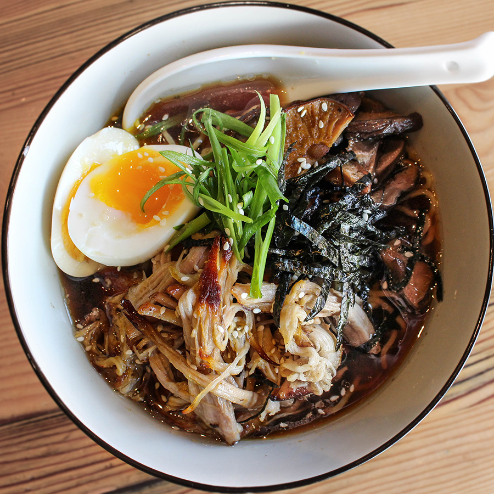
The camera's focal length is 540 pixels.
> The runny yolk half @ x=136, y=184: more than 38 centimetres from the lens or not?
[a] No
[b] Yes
a
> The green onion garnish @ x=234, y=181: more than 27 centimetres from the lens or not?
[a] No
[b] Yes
a
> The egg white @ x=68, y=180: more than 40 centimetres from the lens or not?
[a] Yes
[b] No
b
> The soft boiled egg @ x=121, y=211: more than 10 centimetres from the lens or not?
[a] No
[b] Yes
b
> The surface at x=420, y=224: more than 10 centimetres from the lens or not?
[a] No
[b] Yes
b
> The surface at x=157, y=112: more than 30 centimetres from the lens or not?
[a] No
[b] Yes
a
